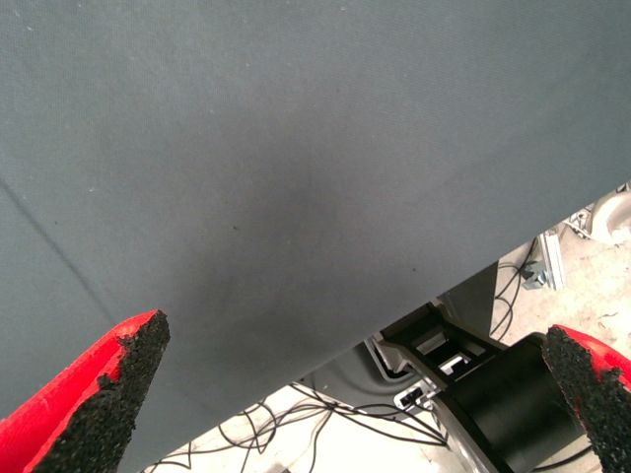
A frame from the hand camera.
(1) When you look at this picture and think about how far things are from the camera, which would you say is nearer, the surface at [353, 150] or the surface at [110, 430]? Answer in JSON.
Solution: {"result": "surface at [110, 430]"}
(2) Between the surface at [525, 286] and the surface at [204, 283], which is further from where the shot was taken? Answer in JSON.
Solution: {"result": "surface at [525, 286]"}
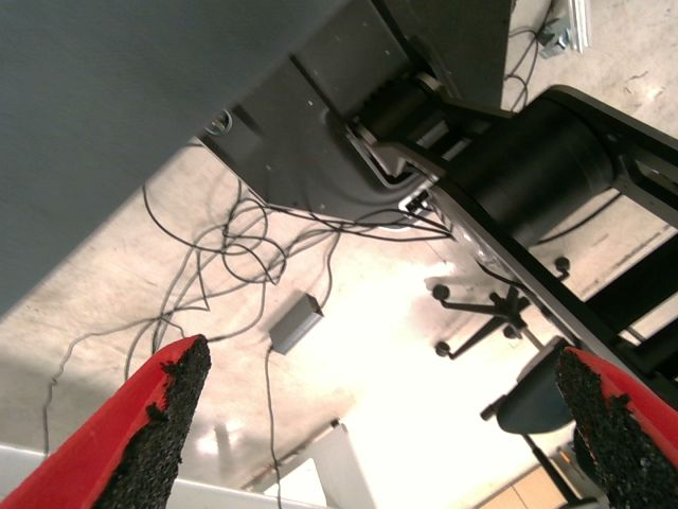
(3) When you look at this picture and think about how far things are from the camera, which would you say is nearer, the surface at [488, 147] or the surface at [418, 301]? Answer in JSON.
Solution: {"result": "surface at [488, 147]"}
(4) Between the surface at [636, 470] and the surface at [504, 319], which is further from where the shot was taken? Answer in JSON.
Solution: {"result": "surface at [504, 319]"}
